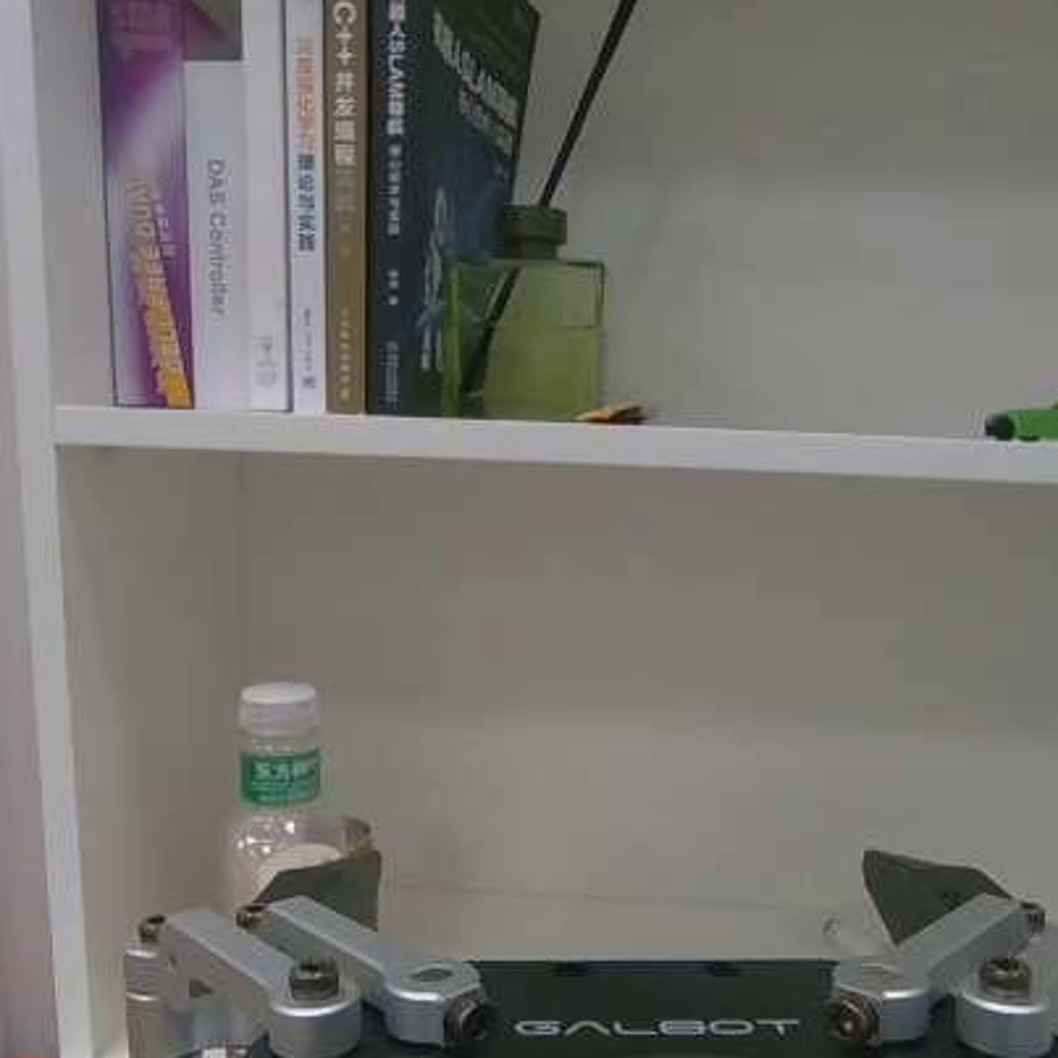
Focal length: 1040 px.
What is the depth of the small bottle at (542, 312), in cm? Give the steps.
Actual size ≈ 8.6 cm
Edges: (450, 312), (602, 312)
Size in the image = 602 - 450 = 152 px
Distance = focal length * actual size / size in the image = 1040 * 8.6 / 152 = 58.8 cm
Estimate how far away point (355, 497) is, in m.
0.73
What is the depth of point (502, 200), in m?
0.66
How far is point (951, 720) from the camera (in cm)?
73.4
